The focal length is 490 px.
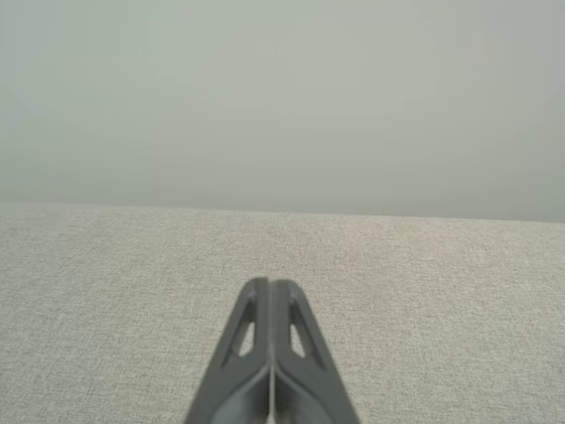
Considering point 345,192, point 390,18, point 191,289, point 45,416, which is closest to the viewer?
point 45,416

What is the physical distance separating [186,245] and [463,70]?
0.412 metres

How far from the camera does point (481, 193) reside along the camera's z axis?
699 mm

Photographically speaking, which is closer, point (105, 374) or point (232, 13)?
point (105, 374)

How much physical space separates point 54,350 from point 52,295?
0.063 meters

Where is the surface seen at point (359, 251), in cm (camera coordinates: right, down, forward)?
(6.8, 3.6, 43.5)

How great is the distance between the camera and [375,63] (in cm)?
62.7

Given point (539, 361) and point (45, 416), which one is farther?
point (539, 361)

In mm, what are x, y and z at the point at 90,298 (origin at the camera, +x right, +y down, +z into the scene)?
(-146, 66, 359)

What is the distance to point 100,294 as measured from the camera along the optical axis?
36.4cm

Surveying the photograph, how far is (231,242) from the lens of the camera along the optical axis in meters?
0.442

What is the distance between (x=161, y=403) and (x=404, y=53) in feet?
1.667

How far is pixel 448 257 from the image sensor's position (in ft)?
1.414

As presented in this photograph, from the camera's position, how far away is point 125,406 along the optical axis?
276mm

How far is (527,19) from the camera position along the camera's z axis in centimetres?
58.5

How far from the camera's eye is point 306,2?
0.600m

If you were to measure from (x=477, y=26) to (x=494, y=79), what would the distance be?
6.9cm

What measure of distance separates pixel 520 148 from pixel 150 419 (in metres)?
0.588

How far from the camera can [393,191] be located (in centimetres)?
71.1

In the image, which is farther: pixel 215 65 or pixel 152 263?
pixel 215 65

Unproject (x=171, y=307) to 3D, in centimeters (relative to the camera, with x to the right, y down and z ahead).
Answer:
(-8.2, 7.1, 35.3)

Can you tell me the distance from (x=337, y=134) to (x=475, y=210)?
0.228 m

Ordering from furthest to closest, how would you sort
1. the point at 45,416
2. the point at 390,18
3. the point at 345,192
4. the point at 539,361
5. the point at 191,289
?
1. the point at 345,192
2. the point at 390,18
3. the point at 191,289
4. the point at 539,361
5. the point at 45,416
